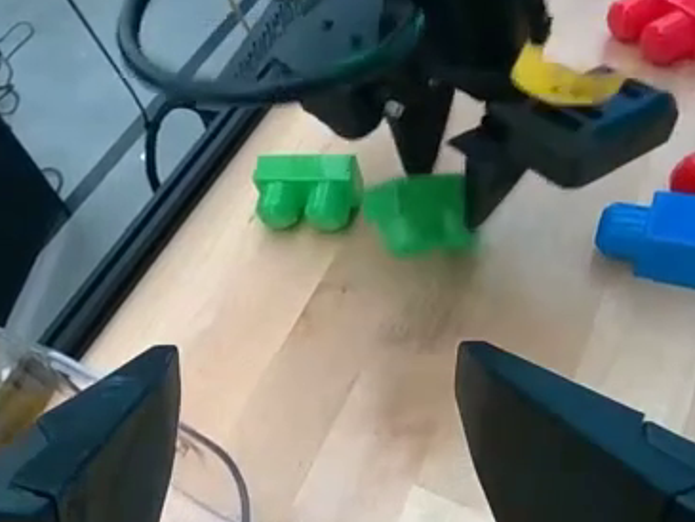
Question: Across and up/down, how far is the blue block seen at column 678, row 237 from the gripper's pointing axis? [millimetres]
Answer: 183 right, 25 down

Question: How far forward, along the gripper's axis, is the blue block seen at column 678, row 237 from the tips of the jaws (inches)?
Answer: 7.0

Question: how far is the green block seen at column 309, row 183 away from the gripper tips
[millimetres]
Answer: 276

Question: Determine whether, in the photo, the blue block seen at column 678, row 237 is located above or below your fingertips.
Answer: above

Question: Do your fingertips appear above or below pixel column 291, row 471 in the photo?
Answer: above

